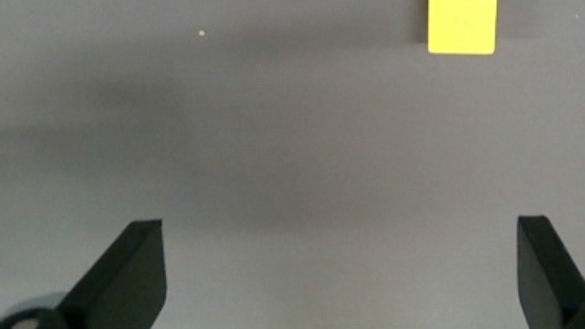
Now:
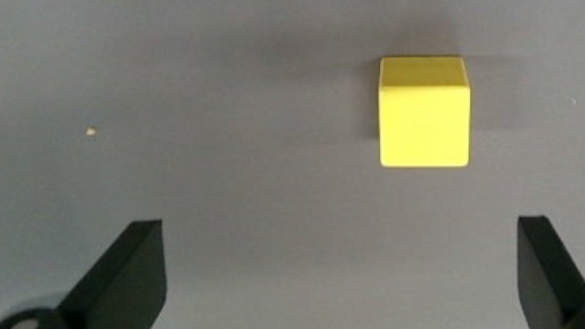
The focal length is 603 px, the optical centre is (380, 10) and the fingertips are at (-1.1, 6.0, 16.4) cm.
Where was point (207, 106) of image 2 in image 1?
[292, 15]
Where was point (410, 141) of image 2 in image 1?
[450, 33]
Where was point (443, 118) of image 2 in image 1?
[475, 15]
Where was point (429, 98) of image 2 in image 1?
out of view
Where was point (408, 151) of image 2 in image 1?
[449, 40]
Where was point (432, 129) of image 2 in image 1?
[467, 23]
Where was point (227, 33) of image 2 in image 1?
out of view
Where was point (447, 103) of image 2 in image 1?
[479, 3]
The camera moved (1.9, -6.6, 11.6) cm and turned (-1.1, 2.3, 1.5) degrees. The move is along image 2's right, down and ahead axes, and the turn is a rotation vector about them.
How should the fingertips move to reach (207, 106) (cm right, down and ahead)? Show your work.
Same point in image 1: (292, 15)
Lens distortion: small
With the camera's turn undone = (292, 15) rotated by (1.1, -2.3, -1.5) degrees = (267, 6)
Shift in y = 6 - 106 = -100 px
Pixels from centre = 6 - 10 = -4 px
Depth = (focal length * move down - pixels from centre * move ahead) / shift = (603 * (-6.6) - (-4) * 11.6) / (-100) = (-3979.8 - (-46.4)) / (-100) = -3933.4 / (-100) = 39.3 cm
Right of the camera = (x - centre x) * depth / focal length = (207 - 380) * 39.3 / 603 = -11.3 cm
Down from the camera = (y - centre y) * depth / focal length = (106 - 10) * 39.3 / 603 = 6.3 cm
From the fingertips = (right, down, depth) - fingertips = (-11.3, 6.3, 39.3) - (-1.1, 6.0, 16.4) = (-10.2, 0.3, 22.9) cm
If I closed now, would that point be between the fingertips? no
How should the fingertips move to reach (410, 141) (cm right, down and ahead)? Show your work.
Same point in image 1: (450, 33)
Lens distortion: small
With the camera's turn undone = (450, 33) rotated by (1.1, -2.3, -1.5) degrees = (426, 20)
Shift in y = 20 - 141 = -121 px
Pixels from centre = 20 - 10 = 10 px
Depth = (focal length * move down - pixels from centre * move ahead) / shift = (603 * (-6.6) - 10 * 11.6) / (-121) = (-3979.8 - 116) / (-121) = -4095.8 / (-121) = 33.8 cm
Right of the camera = (x - centre x) * depth / focal length = (410 - 380) * 33.8 / 603 = 1.7 cm
Down from the camera = (y - centre y) * depth / focal length = (141 - 10) * 33.8 / 603 = 7.3 cm
From the fingertips = (right, down, depth) - fingertips = (1.7, 7.3, 33.8) - (-1.1, 6.0, 16.4) = (2.8, 1.3, 17.4) cm
If I closed now, would that point be between the fingertips? no
